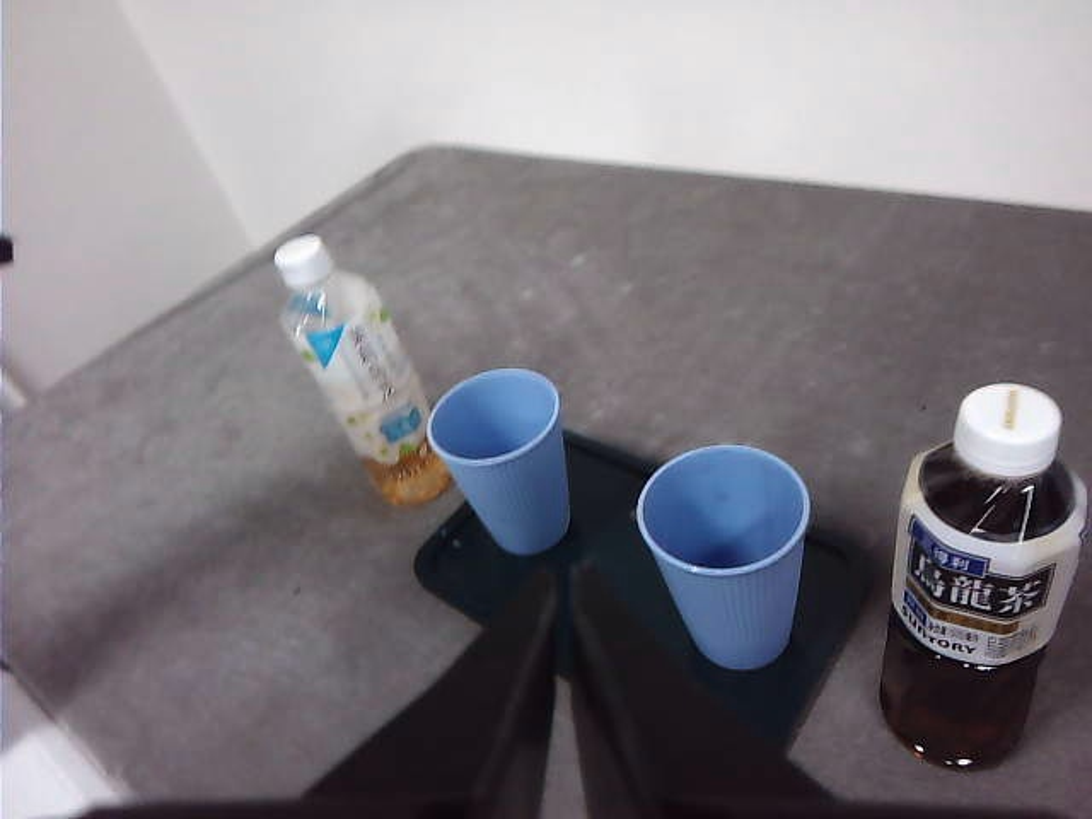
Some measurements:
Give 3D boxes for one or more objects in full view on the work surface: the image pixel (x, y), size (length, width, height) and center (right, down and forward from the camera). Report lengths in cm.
dark tea bottle: [992, 524]; [5.7, 4.5, 20.7]; [17.2, 8.4, 31.5] cm

